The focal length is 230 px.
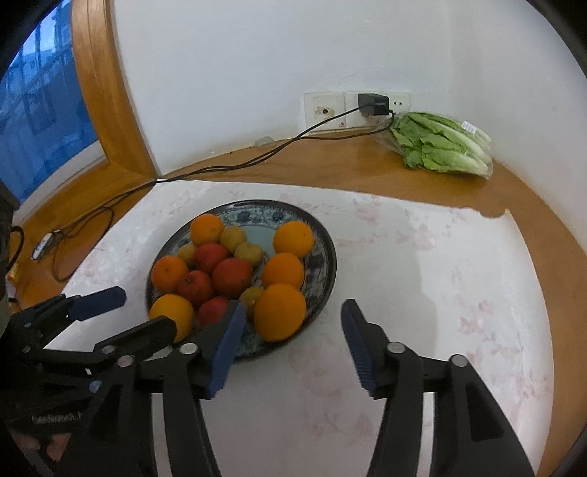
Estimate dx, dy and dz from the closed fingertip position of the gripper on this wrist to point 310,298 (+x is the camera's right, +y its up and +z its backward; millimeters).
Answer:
(11, -2, -39)

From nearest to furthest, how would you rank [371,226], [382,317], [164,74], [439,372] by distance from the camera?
[439,372] → [382,317] → [371,226] → [164,74]

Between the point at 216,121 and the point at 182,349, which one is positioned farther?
the point at 216,121

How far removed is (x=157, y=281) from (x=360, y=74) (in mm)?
511

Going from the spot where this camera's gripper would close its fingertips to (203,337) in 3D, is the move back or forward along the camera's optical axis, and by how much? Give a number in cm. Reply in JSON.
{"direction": "back", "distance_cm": 4.6}

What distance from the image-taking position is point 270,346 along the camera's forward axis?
13.8 centimetres

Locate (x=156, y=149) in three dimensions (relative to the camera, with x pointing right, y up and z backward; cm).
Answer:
(-28.0, 19.9, -37.0)

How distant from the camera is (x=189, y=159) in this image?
41.2 centimetres

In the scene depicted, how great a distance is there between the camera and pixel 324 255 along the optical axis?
0.621 ft

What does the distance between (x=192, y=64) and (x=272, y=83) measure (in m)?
0.162

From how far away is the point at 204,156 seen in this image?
0.419 metres

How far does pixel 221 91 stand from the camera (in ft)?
1.107

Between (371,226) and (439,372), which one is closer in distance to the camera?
(439,372)

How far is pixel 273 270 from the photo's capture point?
0.535 ft

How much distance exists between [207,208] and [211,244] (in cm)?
12.0

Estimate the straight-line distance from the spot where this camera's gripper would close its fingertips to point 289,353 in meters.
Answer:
0.045

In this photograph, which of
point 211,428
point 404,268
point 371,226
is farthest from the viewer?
point 371,226

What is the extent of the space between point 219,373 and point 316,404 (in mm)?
86

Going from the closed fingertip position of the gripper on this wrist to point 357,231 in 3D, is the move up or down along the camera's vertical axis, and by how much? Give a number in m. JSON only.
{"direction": "up", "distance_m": 0.053}

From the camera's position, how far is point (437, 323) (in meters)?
0.145

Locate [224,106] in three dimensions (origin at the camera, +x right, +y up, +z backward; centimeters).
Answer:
(-13.4, 27.0, -36.1)

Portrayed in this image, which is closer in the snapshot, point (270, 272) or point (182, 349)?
point (182, 349)

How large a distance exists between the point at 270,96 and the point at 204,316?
16.19 inches

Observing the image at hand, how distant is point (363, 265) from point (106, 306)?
229mm

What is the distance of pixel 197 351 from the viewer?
7.3 cm

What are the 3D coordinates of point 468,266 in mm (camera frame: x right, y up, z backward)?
(171, -19, -172)

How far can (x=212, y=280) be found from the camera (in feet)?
0.550
